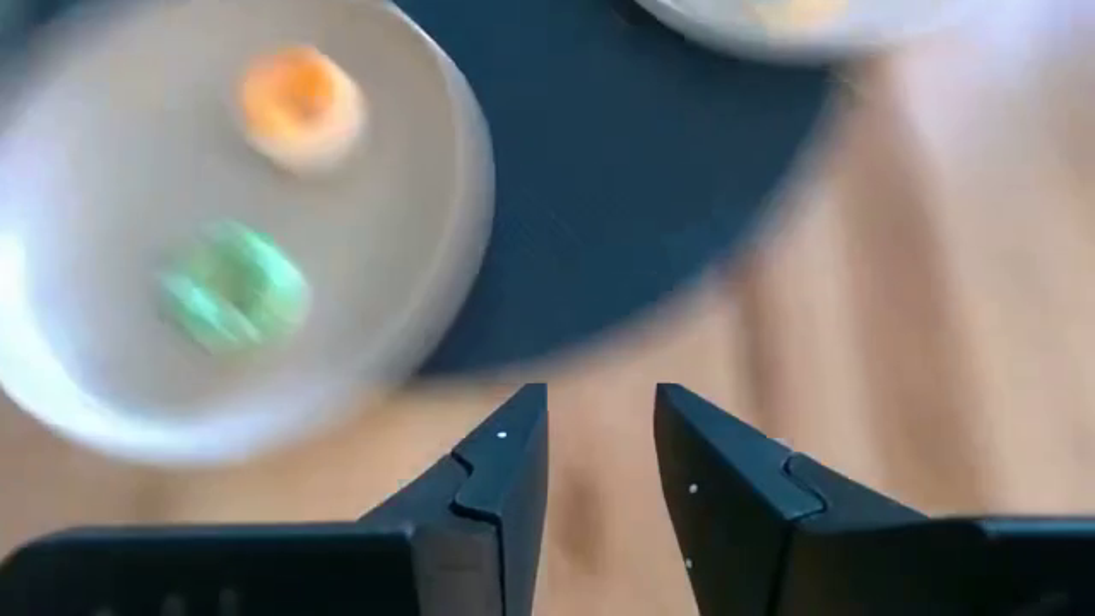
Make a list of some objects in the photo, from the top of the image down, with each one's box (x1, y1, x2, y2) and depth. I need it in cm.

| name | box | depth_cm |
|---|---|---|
| white plate | [0, 0, 493, 465] | 22.4 |
| dark blue round placemat | [397, 0, 828, 375] | 23.0 |
| orange and white object | [240, 46, 368, 173] | 21.3 |
| shiny green object | [161, 222, 308, 354] | 19.4 |

